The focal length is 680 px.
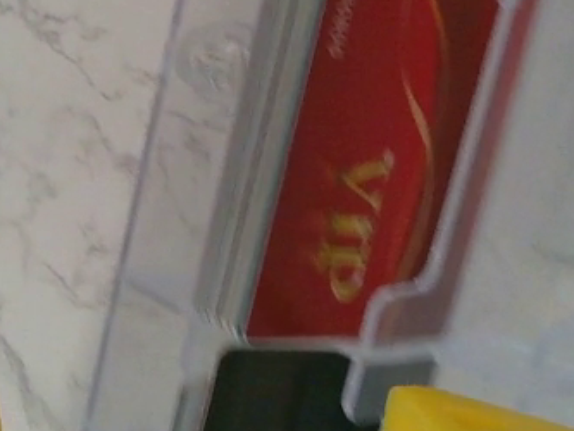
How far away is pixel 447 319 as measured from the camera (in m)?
0.15

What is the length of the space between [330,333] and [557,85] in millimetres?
101

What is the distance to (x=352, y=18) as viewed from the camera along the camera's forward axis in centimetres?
11.6

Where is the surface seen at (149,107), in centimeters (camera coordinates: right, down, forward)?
(-5.7, -4.5, 27.6)

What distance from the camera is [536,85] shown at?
0.625 ft

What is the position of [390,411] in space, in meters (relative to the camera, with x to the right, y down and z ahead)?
(0.013, 0.026, 0.096)

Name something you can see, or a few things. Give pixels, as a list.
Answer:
- clear stand [205,254]

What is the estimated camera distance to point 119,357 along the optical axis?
28.7 cm

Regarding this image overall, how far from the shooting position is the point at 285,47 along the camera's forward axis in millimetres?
115

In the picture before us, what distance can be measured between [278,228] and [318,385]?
34 mm

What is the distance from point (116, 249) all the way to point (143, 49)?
8.6cm

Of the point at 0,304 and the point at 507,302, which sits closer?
the point at 507,302

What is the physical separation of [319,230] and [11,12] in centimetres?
28.0

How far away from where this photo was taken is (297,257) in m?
0.12

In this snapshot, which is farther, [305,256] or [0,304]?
[0,304]

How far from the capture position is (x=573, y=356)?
188 millimetres

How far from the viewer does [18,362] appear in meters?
0.33

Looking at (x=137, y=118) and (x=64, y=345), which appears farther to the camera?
(x=64, y=345)
